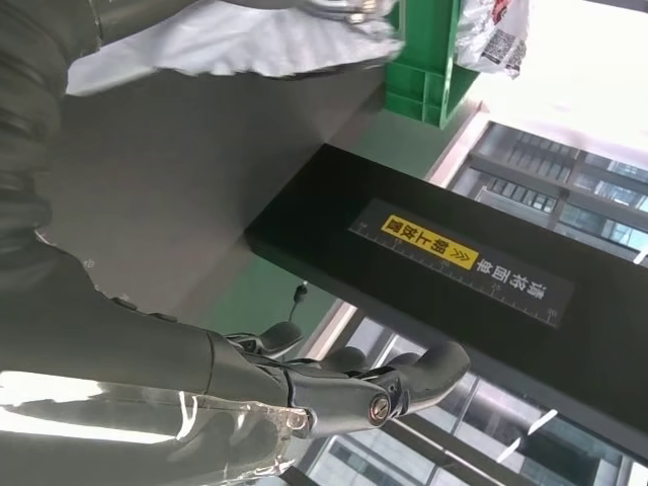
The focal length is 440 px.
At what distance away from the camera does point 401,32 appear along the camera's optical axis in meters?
0.488

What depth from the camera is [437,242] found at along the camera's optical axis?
0.372 metres

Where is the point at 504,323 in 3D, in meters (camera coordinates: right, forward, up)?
(0.137, 0.319, -0.061)

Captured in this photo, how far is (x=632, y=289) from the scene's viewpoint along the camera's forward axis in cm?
31.8

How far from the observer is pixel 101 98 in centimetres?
26.6

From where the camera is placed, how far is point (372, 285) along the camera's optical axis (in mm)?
357

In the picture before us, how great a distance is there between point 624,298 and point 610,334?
0.035 metres

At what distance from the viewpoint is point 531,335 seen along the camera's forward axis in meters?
0.311

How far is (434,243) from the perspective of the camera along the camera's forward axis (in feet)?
1.219

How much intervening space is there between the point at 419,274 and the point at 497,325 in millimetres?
73

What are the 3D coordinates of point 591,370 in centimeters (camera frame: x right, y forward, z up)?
(18.7, 29.0, -8.9)

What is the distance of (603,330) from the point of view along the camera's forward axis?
0.996ft

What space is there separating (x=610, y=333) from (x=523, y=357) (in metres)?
0.067

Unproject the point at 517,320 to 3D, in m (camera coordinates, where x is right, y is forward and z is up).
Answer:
(0.147, 0.319, -0.059)

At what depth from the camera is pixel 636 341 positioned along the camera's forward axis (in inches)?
11.63
